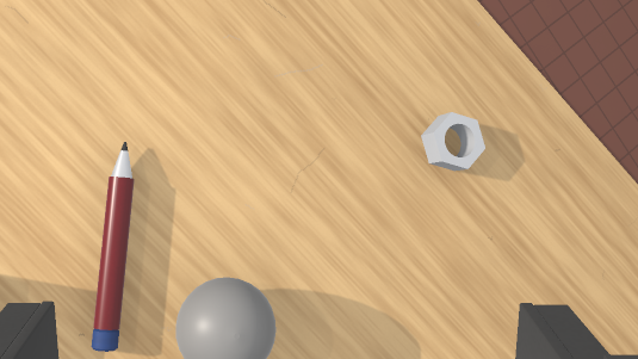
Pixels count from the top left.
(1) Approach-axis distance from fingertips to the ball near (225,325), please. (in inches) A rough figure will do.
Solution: I'd say 5 inches.
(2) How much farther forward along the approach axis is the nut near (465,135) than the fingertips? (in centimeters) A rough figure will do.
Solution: The nut near (465,135): 23 centimeters.
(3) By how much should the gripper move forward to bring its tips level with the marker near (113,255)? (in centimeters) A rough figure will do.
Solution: Around 16 centimeters to go.
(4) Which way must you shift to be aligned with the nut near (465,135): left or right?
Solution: Right, that's it.
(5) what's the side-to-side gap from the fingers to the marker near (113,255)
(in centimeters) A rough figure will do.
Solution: 7 centimeters to the left to line up with the marker near (113,255).
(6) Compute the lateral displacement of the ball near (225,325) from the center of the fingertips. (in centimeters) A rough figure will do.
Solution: Estimate: 2 centimeters to the left.
